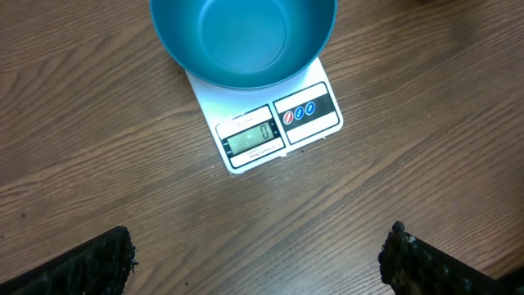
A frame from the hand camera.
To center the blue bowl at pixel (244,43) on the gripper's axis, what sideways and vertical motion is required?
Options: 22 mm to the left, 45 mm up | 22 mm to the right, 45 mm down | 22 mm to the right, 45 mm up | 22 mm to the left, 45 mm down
22 mm to the left, 45 mm up
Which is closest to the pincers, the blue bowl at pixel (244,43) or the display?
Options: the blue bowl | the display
the display
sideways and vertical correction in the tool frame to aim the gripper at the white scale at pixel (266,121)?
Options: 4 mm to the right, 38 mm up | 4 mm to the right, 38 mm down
4 mm to the right, 38 mm down
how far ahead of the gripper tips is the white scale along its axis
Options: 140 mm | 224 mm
224 mm
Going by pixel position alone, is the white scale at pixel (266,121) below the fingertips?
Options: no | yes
no
